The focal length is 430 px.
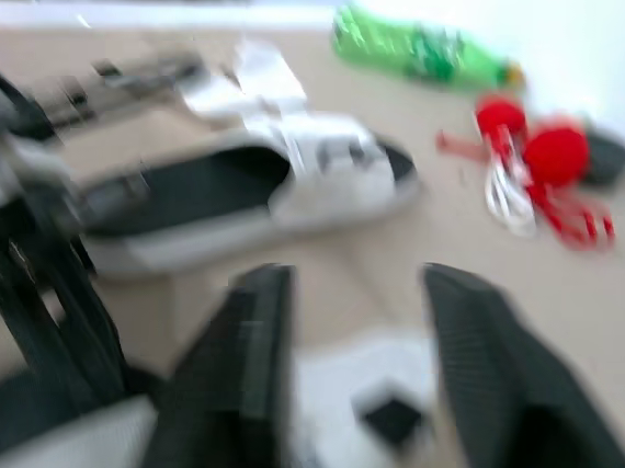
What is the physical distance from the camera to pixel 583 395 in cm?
6.2

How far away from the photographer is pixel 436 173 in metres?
0.393

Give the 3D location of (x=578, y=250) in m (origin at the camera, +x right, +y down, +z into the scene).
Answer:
(0.218, 0.013, 0.346)

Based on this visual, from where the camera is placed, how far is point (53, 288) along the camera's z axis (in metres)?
0.174

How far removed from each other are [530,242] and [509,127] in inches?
5.82

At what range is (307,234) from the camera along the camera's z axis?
304 mm

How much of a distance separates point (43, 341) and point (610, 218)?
0.441 meters

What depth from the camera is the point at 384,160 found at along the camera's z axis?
0.304 meters

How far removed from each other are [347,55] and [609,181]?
0.347 metres

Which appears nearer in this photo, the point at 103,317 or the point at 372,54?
the point at 103,317

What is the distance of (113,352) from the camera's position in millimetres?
179

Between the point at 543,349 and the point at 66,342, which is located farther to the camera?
the point at 66,342

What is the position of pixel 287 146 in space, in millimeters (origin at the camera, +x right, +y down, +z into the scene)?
(-15, -54, 264)

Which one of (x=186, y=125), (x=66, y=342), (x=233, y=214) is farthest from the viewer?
(x=186, y=125)

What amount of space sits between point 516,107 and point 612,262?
0.186 metres

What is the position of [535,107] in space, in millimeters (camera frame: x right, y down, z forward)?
(301, -170, 571)

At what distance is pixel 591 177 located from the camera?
0.415 meters

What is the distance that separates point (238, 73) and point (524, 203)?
275 mm

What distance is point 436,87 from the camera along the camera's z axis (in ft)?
1.851

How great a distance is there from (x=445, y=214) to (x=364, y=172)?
0.319 feet

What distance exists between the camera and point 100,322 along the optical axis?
17.8 cm

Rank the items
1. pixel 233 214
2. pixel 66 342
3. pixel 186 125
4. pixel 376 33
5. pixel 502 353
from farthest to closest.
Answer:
pixel 376 33
pixel 186 125
pixel 233 214
pixel 66 342
pixel 502 353

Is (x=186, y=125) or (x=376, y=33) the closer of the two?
(x=186, y=125)
